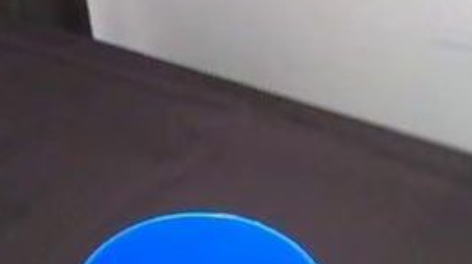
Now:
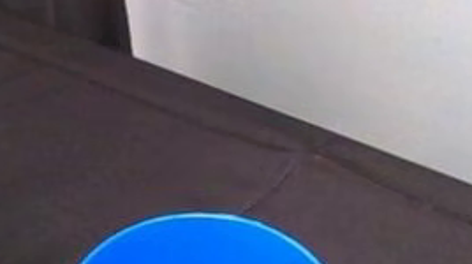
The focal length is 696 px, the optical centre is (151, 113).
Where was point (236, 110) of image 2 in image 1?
[189, 78]
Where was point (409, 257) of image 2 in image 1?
[336, 185]
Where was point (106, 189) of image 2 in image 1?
[77, 145]
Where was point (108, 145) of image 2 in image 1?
[77, 111]
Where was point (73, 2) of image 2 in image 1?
out of view
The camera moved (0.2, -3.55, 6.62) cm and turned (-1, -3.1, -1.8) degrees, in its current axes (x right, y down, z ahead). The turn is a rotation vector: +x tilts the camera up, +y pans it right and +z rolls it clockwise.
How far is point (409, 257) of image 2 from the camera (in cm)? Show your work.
In image 1: (336, 185)
Lens distortion: small
Corrected for the turn = (336, 185) rotated by (1, 3.1, 1.8) degrees = (374, 180)
Disparity in y = 180 - 257 = -77 px
Pixels from centre = 180 - 113 = 67 px
Depth = (focal length * move down - pixels from centre * move ahead) / disparity = (696 * (-3.55) - 67 * 6.62) / (-77) = (-2470.8 - 443.54) / (-77) = -2914.34 / (-77) = 37.8 cm
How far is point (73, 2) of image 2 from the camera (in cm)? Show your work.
In image 1: out of view, so can't triangulate
Estimated depth: about 91.2 cm
